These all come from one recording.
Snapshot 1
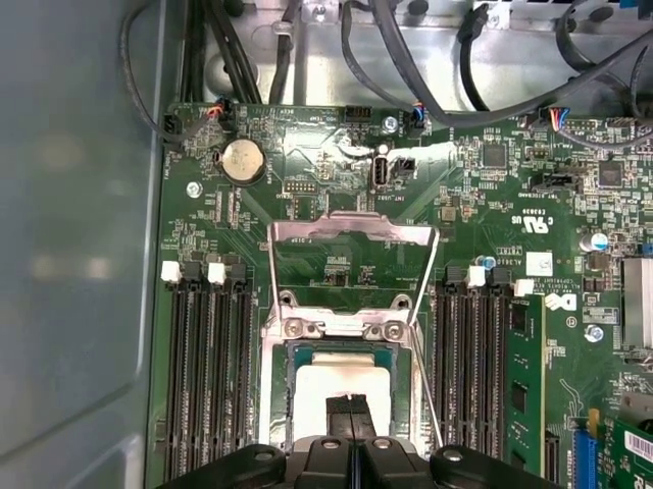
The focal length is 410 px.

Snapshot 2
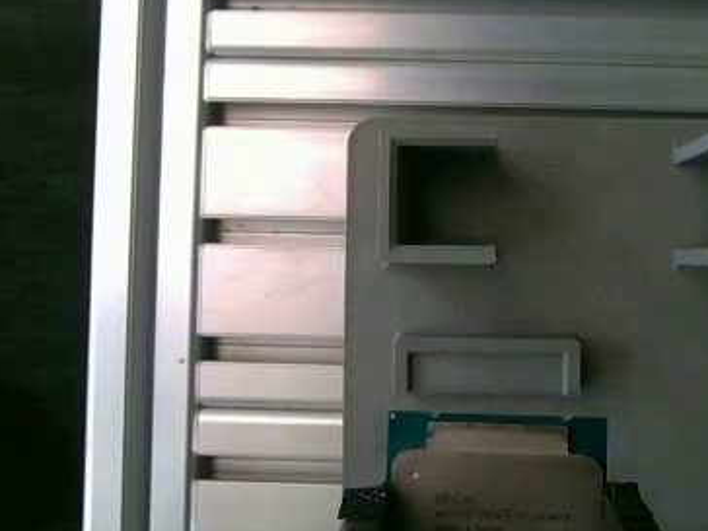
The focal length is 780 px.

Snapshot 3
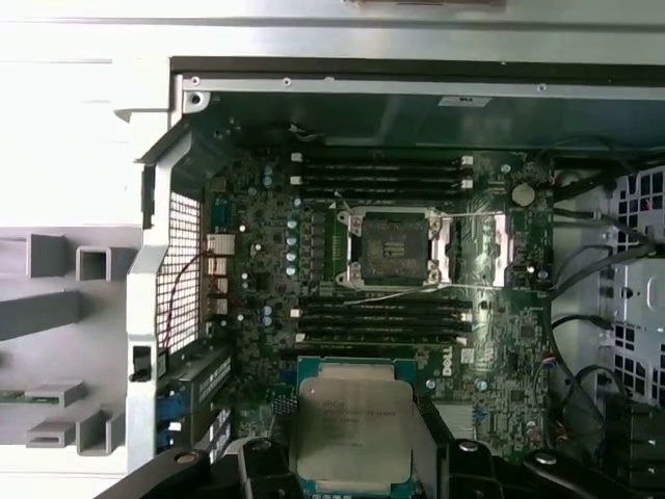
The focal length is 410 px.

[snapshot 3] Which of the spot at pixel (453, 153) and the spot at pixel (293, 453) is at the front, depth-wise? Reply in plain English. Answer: When the spot at pixel (453, 153) and the spot at pixel (293, 453) are compared by distance to the camera, the closer is the spot at pixel (293, 453).
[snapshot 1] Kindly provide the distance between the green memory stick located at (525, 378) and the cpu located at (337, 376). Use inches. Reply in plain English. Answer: The estimated distance from the cpu located at (337, 376) to the green memory stick located at (525, 378) is 3.2 inches.
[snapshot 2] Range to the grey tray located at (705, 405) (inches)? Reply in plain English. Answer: In camera coordinates, the grey tray located at (705, 405) has a depth of 9.6 inches.
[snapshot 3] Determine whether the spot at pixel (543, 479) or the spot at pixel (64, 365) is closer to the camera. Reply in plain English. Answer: Of the spot at pixel (543, 479) and the spot at pixel (64, 365), the shallower in depth is the spot at pixel (543, 479).
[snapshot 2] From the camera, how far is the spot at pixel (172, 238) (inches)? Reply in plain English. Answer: From where the picture was taken, the spot at pixel (172, 238) is about 10.7 inches away.
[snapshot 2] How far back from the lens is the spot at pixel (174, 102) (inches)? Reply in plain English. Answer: The z-distance from the camera to the spot at pixel (174, 102) is 10.6 inches.
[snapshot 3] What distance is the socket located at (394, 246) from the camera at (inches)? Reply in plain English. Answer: The distance from the camera to the socket located at (394, 246) comes out to 14.5 inches.
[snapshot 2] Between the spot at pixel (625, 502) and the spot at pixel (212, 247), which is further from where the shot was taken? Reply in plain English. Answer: Comparing the spot at pixel (212, 247) with the spot at pixel (625, 502), the object at greater depth is the spot at pixel (212, 247).
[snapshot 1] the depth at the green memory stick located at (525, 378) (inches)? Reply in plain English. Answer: The distance from the camera to the green memory stick located at (525, 378) comes out to 6.7 inches.
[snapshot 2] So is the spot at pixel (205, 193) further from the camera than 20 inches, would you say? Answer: no
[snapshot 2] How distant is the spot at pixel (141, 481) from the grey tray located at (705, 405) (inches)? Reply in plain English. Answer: The grey tray located at (705, 405) and the spot at pixel (141, 481) are 7.5 inches apart.
